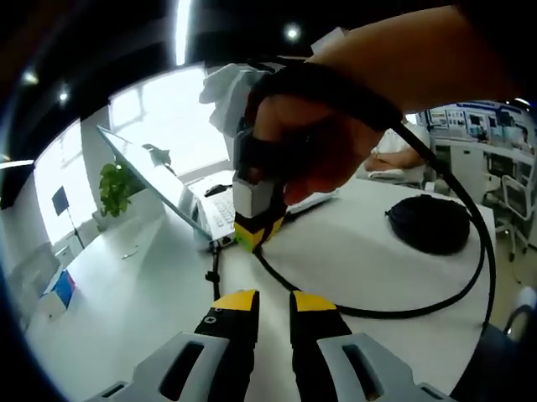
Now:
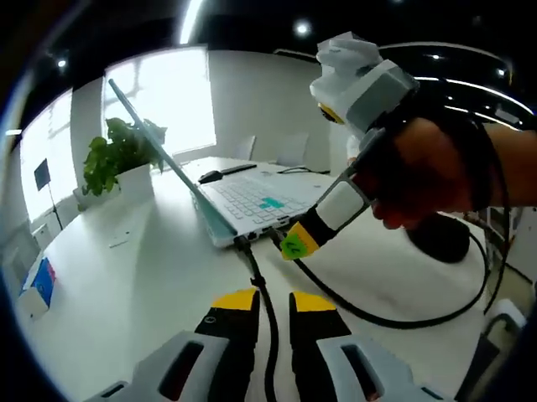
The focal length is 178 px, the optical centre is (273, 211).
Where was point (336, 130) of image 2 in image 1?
hidden
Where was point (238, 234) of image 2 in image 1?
[213, 239]
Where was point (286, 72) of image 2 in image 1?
hidden
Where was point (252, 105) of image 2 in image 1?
hidden
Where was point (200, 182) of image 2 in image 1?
[205, 196]
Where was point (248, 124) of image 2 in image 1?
hidden
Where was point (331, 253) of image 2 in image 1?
[296, 251]
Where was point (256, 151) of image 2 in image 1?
hidden
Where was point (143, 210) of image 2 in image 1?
[155, 226]
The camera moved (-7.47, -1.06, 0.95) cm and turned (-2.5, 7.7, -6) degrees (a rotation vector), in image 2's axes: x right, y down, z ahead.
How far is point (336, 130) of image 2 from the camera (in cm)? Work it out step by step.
In image 1: hidden, so can't triangulate
Estimated depth ≈ 234.0 cm
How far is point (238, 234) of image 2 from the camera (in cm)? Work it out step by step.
In image 1: (213, 239)
Lens distortion: small
Corrected for the turn = (213, 239) rotated by (2.5, -7.7, 6) degrees = (183, 224)
Disparity in x = 183 - 238 = -55 px
Pixels from centre = 183 - 273 = -90 px
Depth = (focal length * move right - pixels from centre * move ahead) / disparity = (178 * (-7.47) - (-90) * 0.95) / (-55) = (-1329.66 - (-85.5)) / (-55) = -1244.16 / (-55) = 22.6 cm
